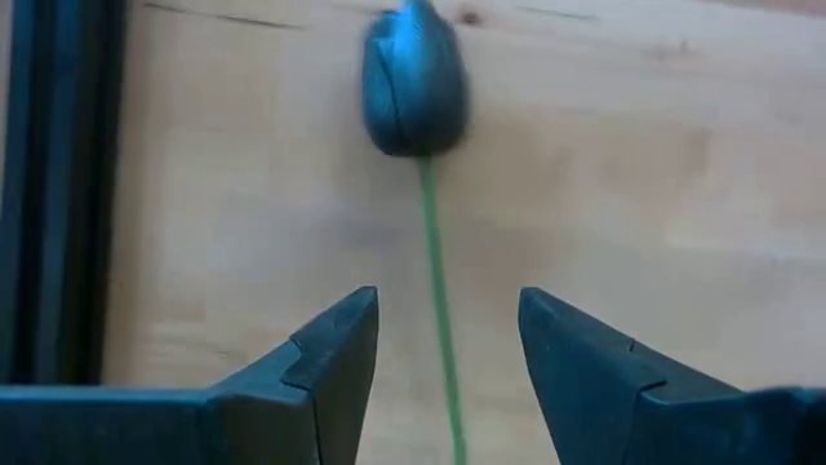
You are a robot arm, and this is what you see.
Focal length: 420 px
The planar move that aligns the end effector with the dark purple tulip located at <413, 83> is eleven millimetres left and fifty-six millimetres up.
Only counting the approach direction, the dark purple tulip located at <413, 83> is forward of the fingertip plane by fifty-four millimetres.
